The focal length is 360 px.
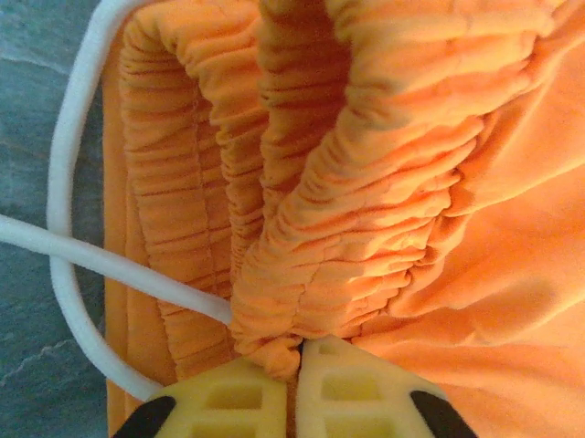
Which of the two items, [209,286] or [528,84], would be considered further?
[209,286]

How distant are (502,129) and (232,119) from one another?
52mm

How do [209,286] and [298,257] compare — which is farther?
[209,286]

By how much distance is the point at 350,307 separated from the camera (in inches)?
3.18

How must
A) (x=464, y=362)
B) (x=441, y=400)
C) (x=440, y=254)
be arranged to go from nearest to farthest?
(x=441, y=400) → (x=440, y=254) → (x=464, y=362)

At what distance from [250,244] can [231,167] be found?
17 millimetres

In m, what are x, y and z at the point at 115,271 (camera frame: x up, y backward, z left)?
(-0.011, -0.078, 0.037)

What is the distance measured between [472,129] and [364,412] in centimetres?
5.2

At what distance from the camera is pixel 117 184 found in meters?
0.080

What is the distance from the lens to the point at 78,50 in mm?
73

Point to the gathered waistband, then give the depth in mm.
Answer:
(366, 182), 58 mm

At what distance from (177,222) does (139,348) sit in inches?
1.30

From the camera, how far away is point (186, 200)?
8.2cm

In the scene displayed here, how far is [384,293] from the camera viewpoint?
86 mm

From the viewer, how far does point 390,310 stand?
90mm

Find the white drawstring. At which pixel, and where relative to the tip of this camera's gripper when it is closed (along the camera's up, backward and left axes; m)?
[61, 182], offset (0.042, 0.019, 0.049)

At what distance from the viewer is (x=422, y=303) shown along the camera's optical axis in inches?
3.83

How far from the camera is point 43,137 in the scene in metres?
0.073

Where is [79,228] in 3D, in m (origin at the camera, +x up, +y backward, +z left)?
(-0.002, -0.079, 0.046)
